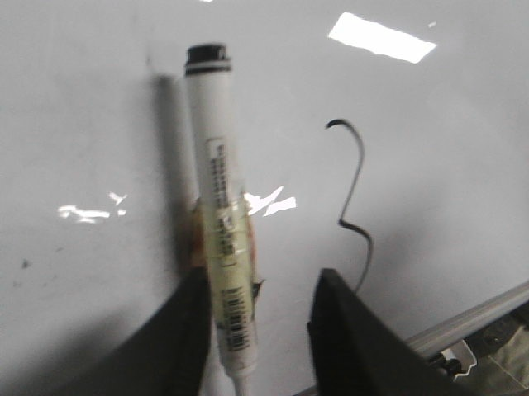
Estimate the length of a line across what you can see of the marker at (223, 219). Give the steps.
True span ≈ 1.8 cm
Edge pixels: (203, 222), (250, 216)
Span in pixels = √((250 - 203)² + (222 - 216)²) = 47 px
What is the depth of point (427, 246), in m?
0.279
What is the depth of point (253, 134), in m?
0.175
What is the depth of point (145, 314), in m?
0.152
